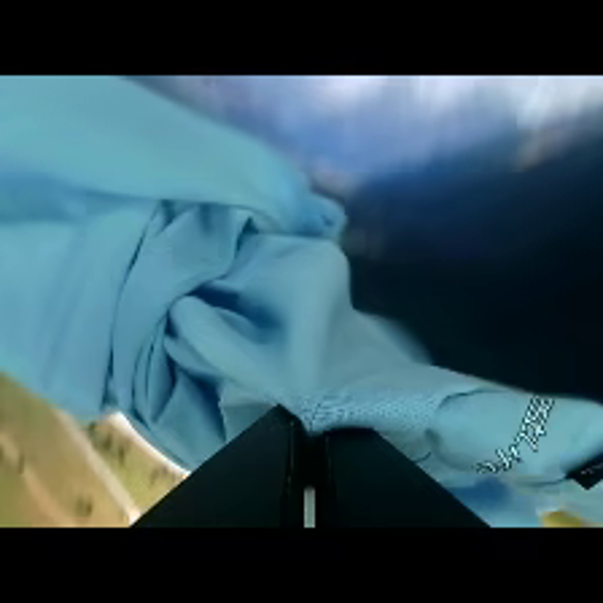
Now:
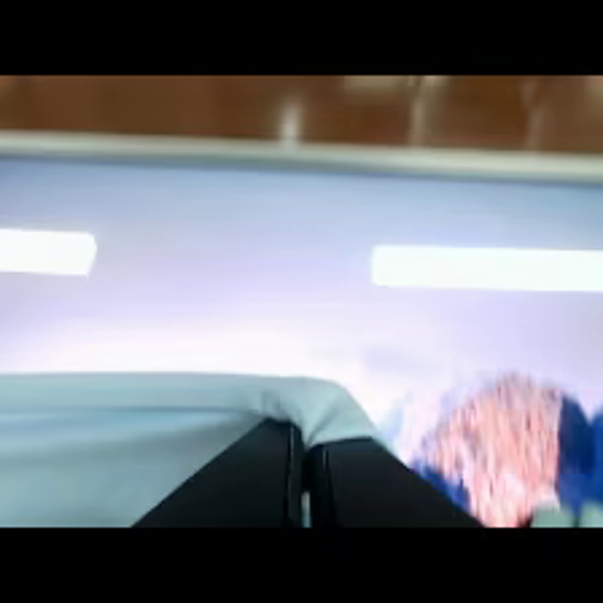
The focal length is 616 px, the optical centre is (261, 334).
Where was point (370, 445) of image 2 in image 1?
on the gripper
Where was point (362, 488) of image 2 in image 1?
on the gripper
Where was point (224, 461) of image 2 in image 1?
on the gripper
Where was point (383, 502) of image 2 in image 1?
on the gripper
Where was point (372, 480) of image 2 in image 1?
on the gripper
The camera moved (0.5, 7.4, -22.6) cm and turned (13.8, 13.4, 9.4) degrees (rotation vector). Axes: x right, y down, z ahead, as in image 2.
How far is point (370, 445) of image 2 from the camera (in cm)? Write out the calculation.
Same point in image 1: it moves with the camera, so can't triangulate
Depth ≈ 13.9 cm
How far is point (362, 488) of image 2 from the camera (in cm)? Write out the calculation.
Same point in image 1: it moves with the camera, so can't triangulate
Depth ≈ 12.0 cm
